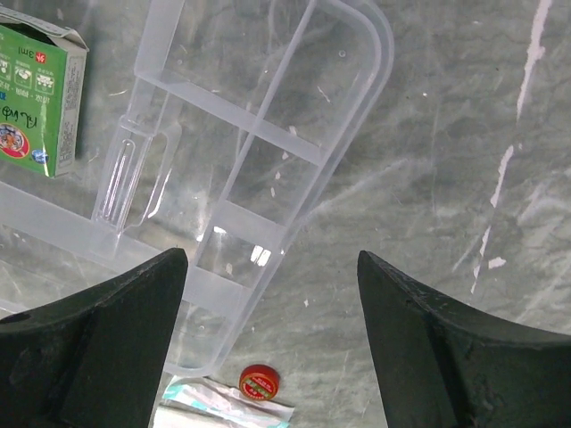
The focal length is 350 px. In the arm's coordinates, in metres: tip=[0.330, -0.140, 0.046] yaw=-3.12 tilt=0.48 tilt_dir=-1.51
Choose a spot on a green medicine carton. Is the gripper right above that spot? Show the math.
Green medicine carton: at (40, 98)
Going straight down, the gripper lands at: (289, 225)
Gap right in the picture: about -0.100 m
Gap up in the picture: about 0.066 m
Picture right, in the arm's axes = (cos(yaw), sin(yaw)) = (cos(-3.12), sin(-3.12)) = (-1.000, -0.022)
Picture up, in the arm's axes = (-sin(yaw), cos(yaw)) = (0.022, -1.000)
Move = gap right * picture right + gap up * picture up = -0.100 * (-1.000, -0.022) + 0.066 * (0.022, -1.000) = (0.101, -0.064) m
Target = tip + move = (0.330, -0.140) + (0.101, -0.064) = (0.431, -0.204) m
Length of the move = sqrt(0.101^2 + (-0.064)^2) = 0.120 m
Lined up (within 0.02 m)? 0.120 >= 0.02, so no
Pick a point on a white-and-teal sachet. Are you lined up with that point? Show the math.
White-and-teal sachet: at (223, 408)
Going straight down, the gripper lands at: (289, 225)
Gap right in the picture: about -0.046 m
Gap up in the picture: about -0.135 m
Picture right, in the arm's axes = (cos(yaw), sin(yaw)) = (cos(-3.12), sin(-3.12)) = (-1.000, -0.022)
Picture up, in the arm's axes = (-sin(yaw), cos(yaw)) = (0.022, -1.000)
Move = gap right * picture right + gap up * picture up = -0.046 * (-1.000, -0.022) + (-0.135) * (0.022, -1.000) = (0.043, 0.136) m
Target = tip + move = (0.330, -0.140) + (0.043, 0.136) = (0.373, -0.004) m
Length of the move = sqrt(0.043^2 + 0.136^2) = 0.143 m
Lined up (within 0.02 m)? 0.143 >= 0.02, so no
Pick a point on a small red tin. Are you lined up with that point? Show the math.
Small red tin: at (260, 382)
Going straight down, the gripper lands at: (289, 225)
Gap right in the picture: about -0.019 m
Gap up in the picture: about -0.110 m
Picture right, in the arm's axes = (cos(yaw), sin(yaw)) = (cos(-3.12), sin(-3.12)) = (-1.000, -0.022)
Picture up, in the arm's axes = (-sin(yaw), cos(yaw)) = (0.022, -1.000)
Move = gap right * picture right + gap up * picture up = -0.019 * (-1.000, -0.022) + (-0.110) * (0.022, -1.000) = (0.017, 0.110) m
Target = tip + move = (0.330, -0.140) + (0.017, 0.110) = (0.347, -0.030) m
Length of the move = sqrt(0.017^2 + 0.110^2) = 0.111 m
Lined up (within 0.02 m)? 0.111 >= 0.02, so no
